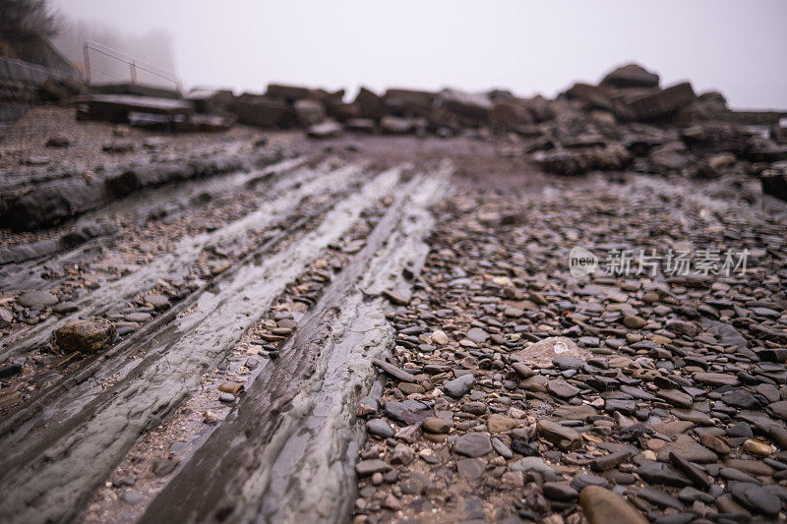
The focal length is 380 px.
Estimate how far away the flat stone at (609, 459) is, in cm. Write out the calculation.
Opposite edges: (591, 467), (632, 455)
Actual span: about 19.6 cm
Span in pixels = sqrt((632 - 591)^2 + (467 - 455)^2) = 43 px
Distance = focal length * actual span / span in pixels = 380 * 19.6 / 43 = 173.2 cm
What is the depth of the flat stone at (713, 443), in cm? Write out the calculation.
Opposite edges: (699, 434), (729, 454)
Actual span: about 17.1 cm
Span in pixels = sqrt((729 - 699)^2 + (454 - 434)^2) = 36 px
Distance = focal length * actual span / span in pixels = 380 * 17.1 / 36 = 180.5 cm
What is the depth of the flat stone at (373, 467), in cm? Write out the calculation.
Opposite edges: (356, 470), (390, 465)
Actual span: about 15.6 cm
Span in pixels = sqrt((390 - 356)^2 + (470 - 465)^2) = 34 px
Distance = focal length * actual span / span in pixels = 380 * 15.6 / 34 = 174.4 cm
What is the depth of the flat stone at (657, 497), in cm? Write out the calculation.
Opposite edges: (639, 490), (684, 508)
Actual span: about 20.0 cm
Span in pixels = sqrt((684 - 639)^2 + (508 - 490)^2) = 48 px
Distance = focal length * actual span / span in pixels = 380 * 20.0 / 48 = 158.3 cm
